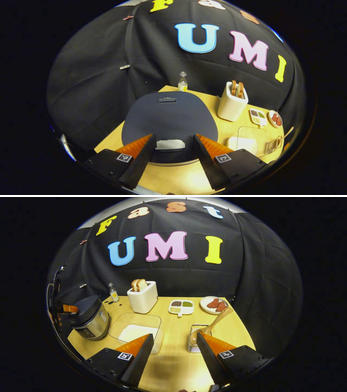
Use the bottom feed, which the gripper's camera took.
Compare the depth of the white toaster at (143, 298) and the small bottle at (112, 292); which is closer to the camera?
the white toaster
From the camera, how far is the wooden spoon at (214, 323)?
0.243m
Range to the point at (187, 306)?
0.549m
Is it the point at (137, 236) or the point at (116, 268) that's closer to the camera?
the point at (137, 236)
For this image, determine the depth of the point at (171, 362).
0.227m
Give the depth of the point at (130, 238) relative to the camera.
0.527m
